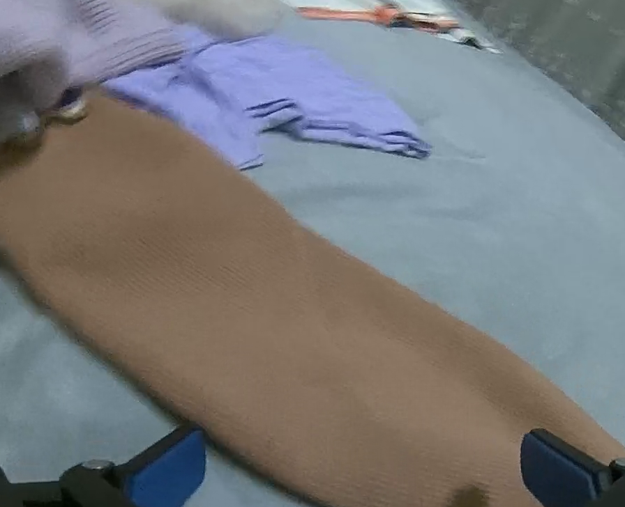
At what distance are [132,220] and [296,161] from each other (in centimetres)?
12.8

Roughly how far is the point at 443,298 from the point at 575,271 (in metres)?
0.16

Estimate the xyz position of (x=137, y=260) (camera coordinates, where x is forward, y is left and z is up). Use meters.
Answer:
(0.169, 0.059, -0.002)

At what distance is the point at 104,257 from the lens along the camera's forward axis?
0.538 ft

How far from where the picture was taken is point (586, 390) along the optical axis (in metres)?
0.24

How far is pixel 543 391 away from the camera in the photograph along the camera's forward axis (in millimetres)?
194

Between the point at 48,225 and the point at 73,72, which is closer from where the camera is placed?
the point at 48,225

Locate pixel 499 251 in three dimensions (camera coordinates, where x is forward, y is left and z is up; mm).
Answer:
(314, -118, 3)

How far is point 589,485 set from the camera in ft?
0.30

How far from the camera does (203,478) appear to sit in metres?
0.13

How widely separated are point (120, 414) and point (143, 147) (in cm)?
10.3

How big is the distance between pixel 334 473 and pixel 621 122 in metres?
2.21

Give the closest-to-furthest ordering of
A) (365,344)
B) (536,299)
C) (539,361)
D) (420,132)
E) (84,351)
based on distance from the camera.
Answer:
(84,351) < (365,344) < (539,361) < (536,299) < (420,132)

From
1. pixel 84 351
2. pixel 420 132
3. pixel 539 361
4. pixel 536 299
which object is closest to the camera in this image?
pixel 84 351

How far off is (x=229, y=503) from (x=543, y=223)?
1.131ft

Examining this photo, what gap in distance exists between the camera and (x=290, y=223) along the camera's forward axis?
0.21 m

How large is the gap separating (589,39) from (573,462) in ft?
7.38

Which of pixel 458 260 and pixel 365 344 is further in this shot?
pixel 458 260

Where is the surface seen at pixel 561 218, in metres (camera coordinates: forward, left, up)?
(0.420, -0.218, 0.035)

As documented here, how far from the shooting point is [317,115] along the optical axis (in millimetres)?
317

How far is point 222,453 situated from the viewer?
14.2 centimetres

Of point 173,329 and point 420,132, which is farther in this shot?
point 420,132

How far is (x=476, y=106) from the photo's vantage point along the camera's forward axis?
0.57 meters
